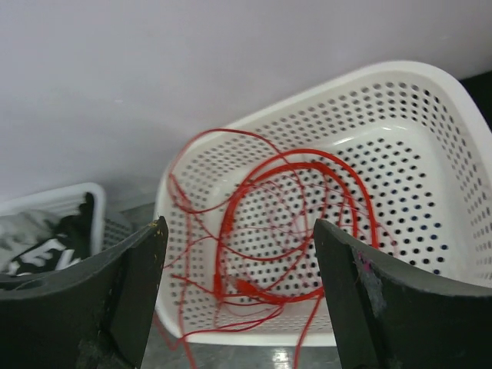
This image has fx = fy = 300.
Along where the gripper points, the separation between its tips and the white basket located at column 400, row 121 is 18.6 centimeters.
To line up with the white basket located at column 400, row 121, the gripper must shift right.
